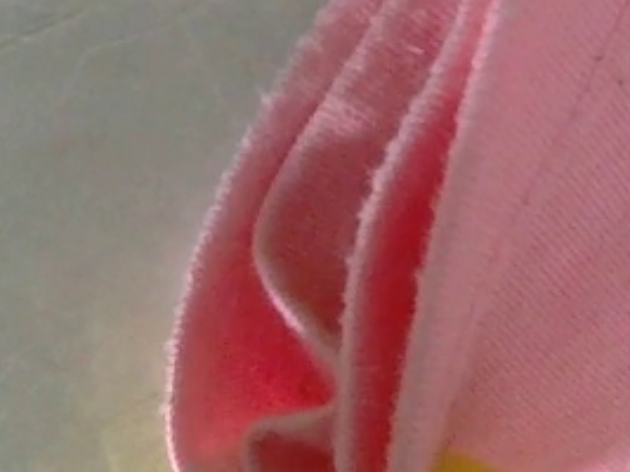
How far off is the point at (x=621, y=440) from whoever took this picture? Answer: It's 3.5 in away.
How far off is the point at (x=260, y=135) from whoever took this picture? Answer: It's 3.1 in away.
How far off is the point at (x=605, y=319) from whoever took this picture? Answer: It's 3.3 in away.
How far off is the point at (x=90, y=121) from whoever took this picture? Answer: It's 3.0 in away.
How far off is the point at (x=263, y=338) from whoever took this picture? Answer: It's 3.0 in away.
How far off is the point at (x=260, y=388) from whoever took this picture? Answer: It's 3.0 in away.
